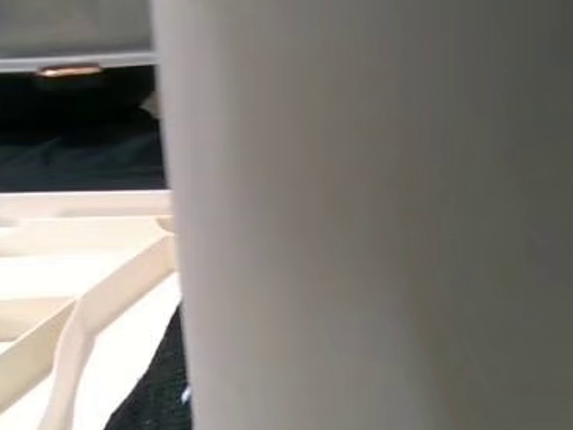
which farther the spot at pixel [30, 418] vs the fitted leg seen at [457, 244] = spot at pixel [30, 418]
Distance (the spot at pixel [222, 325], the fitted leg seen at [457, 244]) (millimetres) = 25
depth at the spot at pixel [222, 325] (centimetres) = 6.2
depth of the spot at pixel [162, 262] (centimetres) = 43.9
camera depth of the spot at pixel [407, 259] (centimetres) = 5.2
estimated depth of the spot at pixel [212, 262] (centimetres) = 6.0
